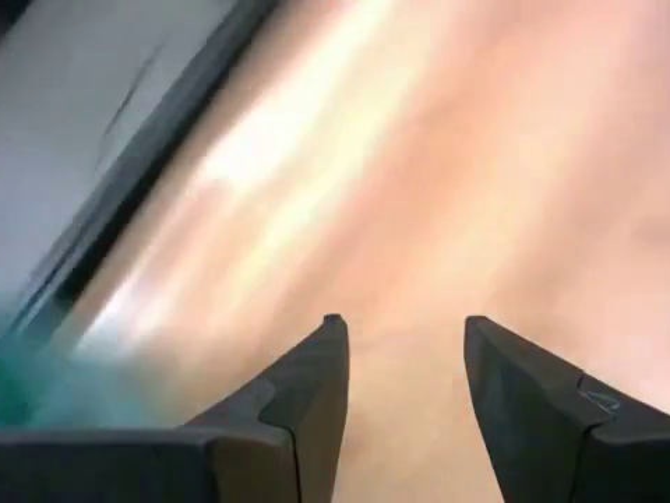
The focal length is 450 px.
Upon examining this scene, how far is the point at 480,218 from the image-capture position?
0.226 metres

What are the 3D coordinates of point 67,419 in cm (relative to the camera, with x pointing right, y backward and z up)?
(-16.1, -28.3, -10.2)

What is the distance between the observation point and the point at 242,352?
25.4 centimetres

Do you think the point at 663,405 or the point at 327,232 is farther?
the point at 327,232

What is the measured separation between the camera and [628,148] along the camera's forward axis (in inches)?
8.23

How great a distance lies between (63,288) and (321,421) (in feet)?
0.915

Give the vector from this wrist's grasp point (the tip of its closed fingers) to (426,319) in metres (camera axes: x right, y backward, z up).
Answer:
(0.028, -0.114, -0.014)

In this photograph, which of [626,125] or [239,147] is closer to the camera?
[626,125]

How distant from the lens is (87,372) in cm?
28.9

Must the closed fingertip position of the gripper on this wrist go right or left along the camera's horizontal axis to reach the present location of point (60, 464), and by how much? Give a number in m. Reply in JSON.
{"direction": "left", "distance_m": 0.039}

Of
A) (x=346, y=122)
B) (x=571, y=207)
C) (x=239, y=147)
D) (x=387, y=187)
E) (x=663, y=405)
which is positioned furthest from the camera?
(x=239, y=147)

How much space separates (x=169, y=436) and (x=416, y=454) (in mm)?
196

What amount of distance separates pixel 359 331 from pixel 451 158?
4.12 inches

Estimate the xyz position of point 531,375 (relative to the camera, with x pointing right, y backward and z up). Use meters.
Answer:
(0.032, -0.071, -0.020)

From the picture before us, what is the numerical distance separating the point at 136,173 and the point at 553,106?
251 mm

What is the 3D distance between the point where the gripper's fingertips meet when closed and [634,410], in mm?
55

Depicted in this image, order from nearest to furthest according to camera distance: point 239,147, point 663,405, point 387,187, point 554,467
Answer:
point 554,467 → point 663,405 → point 387,187 → point 239,147

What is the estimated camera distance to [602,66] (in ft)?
0.736

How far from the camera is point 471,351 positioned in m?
0.098

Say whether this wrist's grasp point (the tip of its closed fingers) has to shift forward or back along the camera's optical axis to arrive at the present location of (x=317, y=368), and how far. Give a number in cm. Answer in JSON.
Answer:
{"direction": "back", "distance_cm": 3.2}

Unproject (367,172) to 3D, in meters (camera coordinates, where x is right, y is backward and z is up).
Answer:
(0.019, -0.257, 0.045)

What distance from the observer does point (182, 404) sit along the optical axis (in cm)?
25.9

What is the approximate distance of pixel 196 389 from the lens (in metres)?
0.258

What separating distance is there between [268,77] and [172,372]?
0.194 meters

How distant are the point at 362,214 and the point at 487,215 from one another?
67 millimetres

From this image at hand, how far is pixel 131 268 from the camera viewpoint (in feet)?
0.979

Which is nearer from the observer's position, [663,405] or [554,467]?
[554,467]
